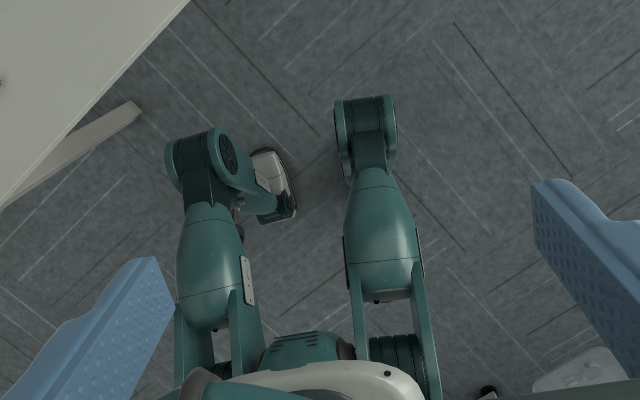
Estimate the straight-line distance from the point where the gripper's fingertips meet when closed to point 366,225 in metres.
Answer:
0.582

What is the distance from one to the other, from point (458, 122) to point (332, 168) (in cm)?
33.7

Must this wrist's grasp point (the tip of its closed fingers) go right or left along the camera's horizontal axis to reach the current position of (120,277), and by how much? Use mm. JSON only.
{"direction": "left", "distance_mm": 63}

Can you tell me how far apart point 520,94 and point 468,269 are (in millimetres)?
498

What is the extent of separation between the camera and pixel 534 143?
1.278m

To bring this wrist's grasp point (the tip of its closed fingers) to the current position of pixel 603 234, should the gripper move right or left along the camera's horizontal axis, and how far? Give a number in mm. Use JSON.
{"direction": "right", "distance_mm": 54}

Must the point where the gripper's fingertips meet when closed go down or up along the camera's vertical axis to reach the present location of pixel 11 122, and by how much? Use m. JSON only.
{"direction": "up", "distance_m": 0.090}

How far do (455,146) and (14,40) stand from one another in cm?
103.4

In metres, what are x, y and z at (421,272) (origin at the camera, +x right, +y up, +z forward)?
(0.141, -0.101, 0.709)

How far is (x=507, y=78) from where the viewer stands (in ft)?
3.994

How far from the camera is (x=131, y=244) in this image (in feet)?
4.747

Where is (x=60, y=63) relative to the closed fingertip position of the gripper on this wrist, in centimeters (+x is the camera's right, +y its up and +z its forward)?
(-24.6, 14.1, 31.9)

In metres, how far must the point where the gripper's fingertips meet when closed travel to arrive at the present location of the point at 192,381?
0.248

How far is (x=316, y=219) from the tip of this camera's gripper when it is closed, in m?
1.238

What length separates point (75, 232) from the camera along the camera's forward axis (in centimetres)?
143.9

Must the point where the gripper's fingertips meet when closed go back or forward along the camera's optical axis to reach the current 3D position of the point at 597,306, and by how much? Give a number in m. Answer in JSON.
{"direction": "back", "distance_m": 0.046}

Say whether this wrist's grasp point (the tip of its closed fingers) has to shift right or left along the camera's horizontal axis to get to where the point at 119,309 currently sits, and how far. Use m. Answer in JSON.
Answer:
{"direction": "left", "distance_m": 0.058}

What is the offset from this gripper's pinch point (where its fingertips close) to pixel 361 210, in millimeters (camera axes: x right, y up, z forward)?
(55, -1, 593)

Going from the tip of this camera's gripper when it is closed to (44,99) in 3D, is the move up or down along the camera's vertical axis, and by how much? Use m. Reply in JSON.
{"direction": "up", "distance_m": 0.111}

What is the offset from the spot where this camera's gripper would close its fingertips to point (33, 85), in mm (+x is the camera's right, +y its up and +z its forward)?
(-277, 123, 329)
